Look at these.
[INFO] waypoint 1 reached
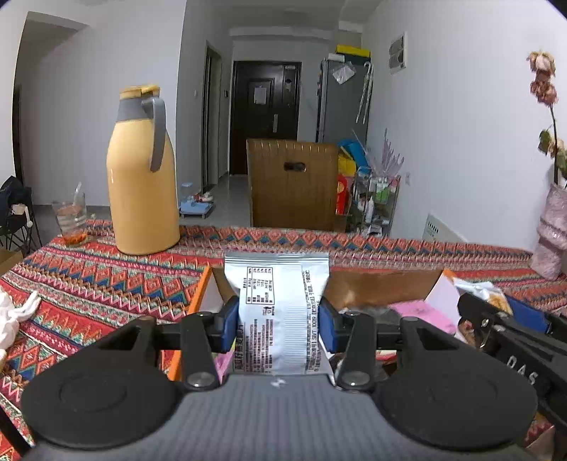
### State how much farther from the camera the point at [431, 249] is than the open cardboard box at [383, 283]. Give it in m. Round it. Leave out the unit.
0.21

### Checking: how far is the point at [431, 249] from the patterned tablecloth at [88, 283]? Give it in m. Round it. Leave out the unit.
0.69

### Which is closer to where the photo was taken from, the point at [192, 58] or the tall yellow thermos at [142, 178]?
tall yellow thermos at [142, 178]

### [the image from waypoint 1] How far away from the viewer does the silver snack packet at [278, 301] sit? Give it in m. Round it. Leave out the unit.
0.14

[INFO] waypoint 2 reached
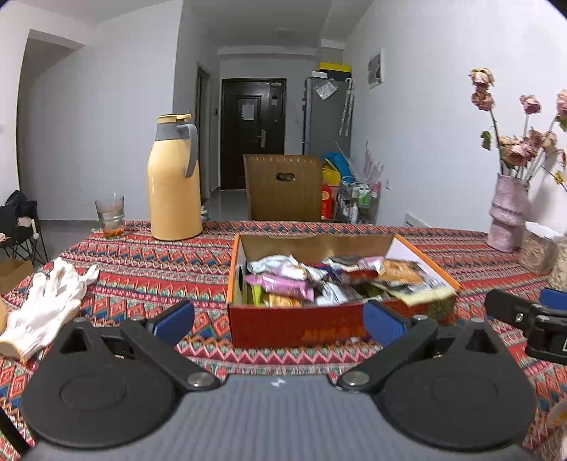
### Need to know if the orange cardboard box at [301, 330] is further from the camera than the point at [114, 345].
Yes.

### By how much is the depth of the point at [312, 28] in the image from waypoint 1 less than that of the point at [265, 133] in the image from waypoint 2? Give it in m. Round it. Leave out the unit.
1.31

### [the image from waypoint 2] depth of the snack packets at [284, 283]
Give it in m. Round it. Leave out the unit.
0.34

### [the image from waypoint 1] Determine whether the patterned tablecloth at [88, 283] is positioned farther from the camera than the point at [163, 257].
No.

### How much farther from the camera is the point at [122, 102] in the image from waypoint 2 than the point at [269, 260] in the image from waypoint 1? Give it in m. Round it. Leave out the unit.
2.11

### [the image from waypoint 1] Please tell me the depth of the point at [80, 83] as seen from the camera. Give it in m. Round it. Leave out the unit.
2.00

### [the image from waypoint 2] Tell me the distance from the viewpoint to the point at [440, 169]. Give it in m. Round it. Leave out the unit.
1.20

